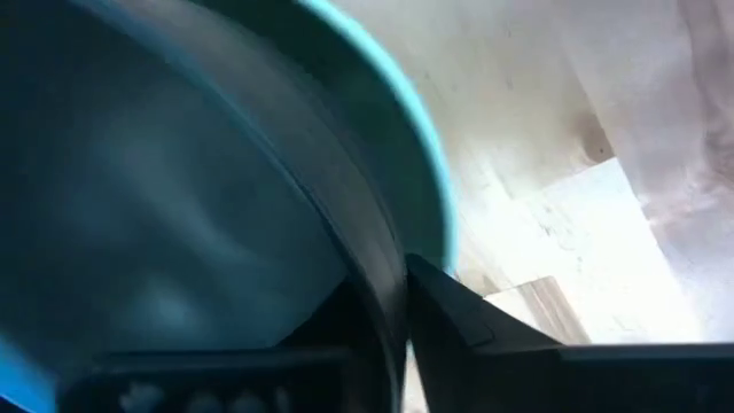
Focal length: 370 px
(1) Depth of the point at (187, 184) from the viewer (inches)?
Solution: 4.5 inches
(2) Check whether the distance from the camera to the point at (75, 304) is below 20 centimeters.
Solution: yes
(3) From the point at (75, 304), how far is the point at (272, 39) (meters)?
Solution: 0.129 meters
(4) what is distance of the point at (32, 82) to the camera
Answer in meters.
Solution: 0.097 meters
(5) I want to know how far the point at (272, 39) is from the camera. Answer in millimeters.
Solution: 165 millimeters
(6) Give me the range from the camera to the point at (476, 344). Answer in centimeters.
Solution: 6.1 centimeters
